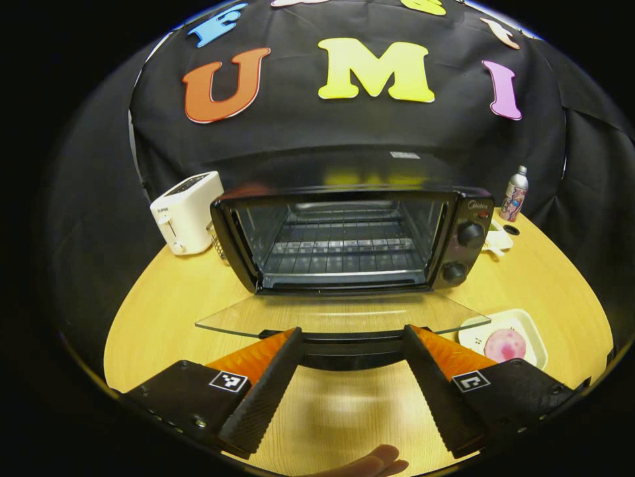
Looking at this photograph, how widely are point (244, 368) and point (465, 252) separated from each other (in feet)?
0.904

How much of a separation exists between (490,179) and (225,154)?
0.929 meters

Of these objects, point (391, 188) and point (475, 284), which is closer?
point (391, 188)

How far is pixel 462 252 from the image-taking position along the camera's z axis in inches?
8.89

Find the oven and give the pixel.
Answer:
(351, 238)

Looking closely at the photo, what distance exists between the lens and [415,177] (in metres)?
0.217

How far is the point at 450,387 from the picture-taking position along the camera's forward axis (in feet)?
0.176

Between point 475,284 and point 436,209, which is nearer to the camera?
point 436,209

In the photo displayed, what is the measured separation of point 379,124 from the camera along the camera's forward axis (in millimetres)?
515

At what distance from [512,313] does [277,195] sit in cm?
38.4

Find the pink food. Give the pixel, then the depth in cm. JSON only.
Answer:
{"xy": [504, 344], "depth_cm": 17.0}

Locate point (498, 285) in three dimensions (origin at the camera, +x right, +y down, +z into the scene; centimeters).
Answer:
(32.3, 9.9, 27.0)

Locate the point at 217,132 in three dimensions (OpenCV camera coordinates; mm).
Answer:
(-332, -368, 532)

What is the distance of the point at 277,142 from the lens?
1.843ft

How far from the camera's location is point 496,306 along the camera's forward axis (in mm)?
237

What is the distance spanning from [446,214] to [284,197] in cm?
17.6

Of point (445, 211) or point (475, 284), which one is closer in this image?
point (445, 211)

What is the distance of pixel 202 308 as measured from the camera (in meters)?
0.321

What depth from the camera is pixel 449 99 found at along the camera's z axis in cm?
42.2
